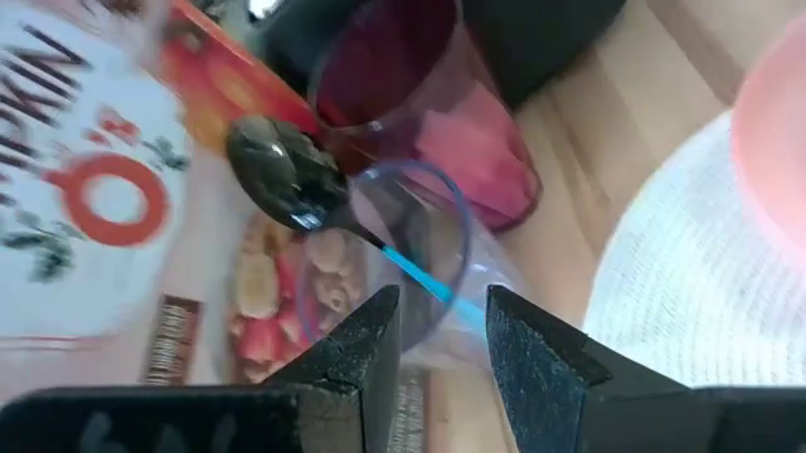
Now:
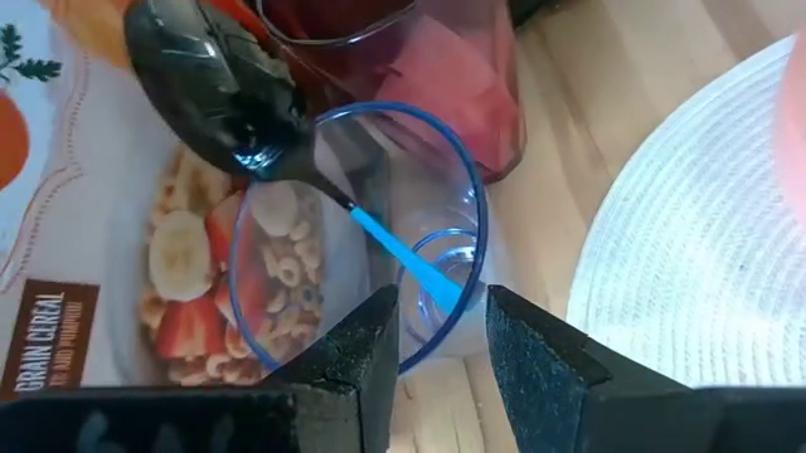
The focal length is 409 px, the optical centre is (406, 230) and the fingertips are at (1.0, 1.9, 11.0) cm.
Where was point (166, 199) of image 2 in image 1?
[249, 244]
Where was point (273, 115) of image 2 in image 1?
[321, 188]
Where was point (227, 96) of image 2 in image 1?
[288, 179]
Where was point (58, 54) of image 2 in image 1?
[188, 152]
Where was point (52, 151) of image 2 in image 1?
[181, 214]
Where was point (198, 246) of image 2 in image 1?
[269, 278]
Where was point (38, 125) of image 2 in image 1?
[175, 197]
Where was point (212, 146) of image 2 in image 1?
[277, 210]
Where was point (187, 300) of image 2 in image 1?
[260, 318]
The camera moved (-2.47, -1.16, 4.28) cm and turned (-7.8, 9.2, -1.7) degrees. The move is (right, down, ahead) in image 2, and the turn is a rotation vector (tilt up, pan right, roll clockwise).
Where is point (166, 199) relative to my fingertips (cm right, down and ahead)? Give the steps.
Match in image 1: (249, 244)
Lens distortion: small
Without the rotation = (249, 244) rotated by (7.8, -9.2, 1.7) degrees = (167, 181)
Disparity in y = 181 - 199 = -18 px
Pixels from centre = 181 - 230 = -49 px
Depth = (focal length * move down - pixels from centre * move ahead) / disparity = (409 * (-1.16) - (-49) * 4.28) / (-18) = (-474.44 - (-209.72)) / (-18) = -264.72 / (-18) = 14.7 cm
Right of the camera = (x - centre x) * depth / focal length = (166 - 406) * 14.7 / 409 = -8.6 cm
Down from the camera = (y - centre y) * depth / focal length = (199 - 230) * 14.7 / 409 = -1.1 cm
From the fingertips = (right, down, depth) - fingertips = (-8.6, -1.1, 14.7) - (1.0, 1.9, 11.0) = (-9.6, -3.0, 3.7) cm
Would closing now pinch that exact spot? no
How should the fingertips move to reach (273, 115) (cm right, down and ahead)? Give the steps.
Match in image 1: (321, 188)
Lens distortion: small
Without the rotation = (321, 188) rotated by (7.8, -9.2, 1.7) degrees = (249, 123)
Disparity in x = 249 - 273 = -24 px
Pixels from centre = 249 - 406 = -157 px
Depth = (focal length * move right - pixels from centre * move ahead) / disparity = (409 * (-2.47) - (-157) * 4.28) / (-24) = (-1010.23 - (-671.96)) / (-24) = -338.27 / (-24) = 14.1 cm
Right of the camera = (x - centre x) * depth / focal length = (273 - 406) * 14.1 / 409 = -4.6 cm
Down from the camera = (y - centre y) * depth / focal length = (115 - 230) * 14.1 / 409 = -4.0 cm
From the fingertips = (right, down, depth) - fingertips = (-4.6, -4.0, 14.1) - (1.0, 1.9, 11.0) = (-5.6, -5.9, 3.1) cm
Would closing now pinch that exact spot? no
